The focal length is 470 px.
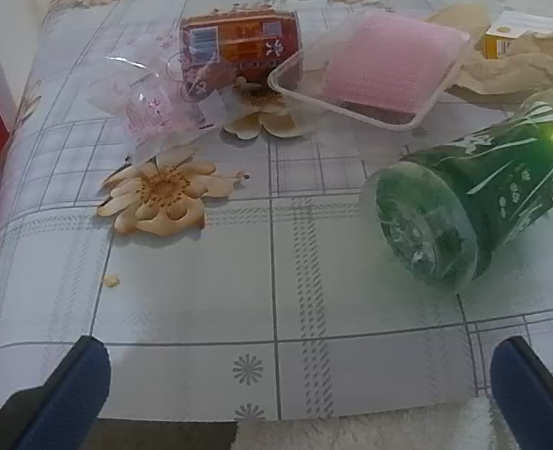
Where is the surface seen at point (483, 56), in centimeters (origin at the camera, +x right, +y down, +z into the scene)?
(20.2, -16.4, 40.6)

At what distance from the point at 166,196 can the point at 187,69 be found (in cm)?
9.7

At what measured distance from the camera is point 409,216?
20.5 cm

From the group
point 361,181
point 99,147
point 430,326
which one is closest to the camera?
point 430,326

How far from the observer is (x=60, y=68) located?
1.385 feet

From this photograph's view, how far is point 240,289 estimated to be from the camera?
24.3cm

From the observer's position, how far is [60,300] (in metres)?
0.24

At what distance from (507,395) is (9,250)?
287 millimetres

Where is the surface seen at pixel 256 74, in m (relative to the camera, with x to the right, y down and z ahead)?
(-0.015, -0.111, 0.336)

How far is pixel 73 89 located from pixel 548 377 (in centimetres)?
42.2

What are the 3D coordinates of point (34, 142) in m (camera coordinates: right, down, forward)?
(-0.197, -0.065, 0.342)

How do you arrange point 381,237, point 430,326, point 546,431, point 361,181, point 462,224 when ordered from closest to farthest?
point 546,431 < point 462,224 < point 430,326 < point 381,237 < point 361,181

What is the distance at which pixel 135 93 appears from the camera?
31.2 cm

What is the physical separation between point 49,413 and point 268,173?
23.7 cm

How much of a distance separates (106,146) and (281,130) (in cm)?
13.1

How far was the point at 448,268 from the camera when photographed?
19.9 cm

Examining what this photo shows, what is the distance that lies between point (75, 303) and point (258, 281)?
102 mm

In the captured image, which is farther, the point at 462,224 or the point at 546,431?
the point at 462,224

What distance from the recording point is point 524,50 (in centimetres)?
31.7

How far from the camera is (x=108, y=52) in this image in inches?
17.15

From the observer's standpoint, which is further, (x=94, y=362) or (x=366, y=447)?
(x=366, y=447)

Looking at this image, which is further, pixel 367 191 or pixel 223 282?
pixel 367 191

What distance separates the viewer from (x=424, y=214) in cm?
19.6
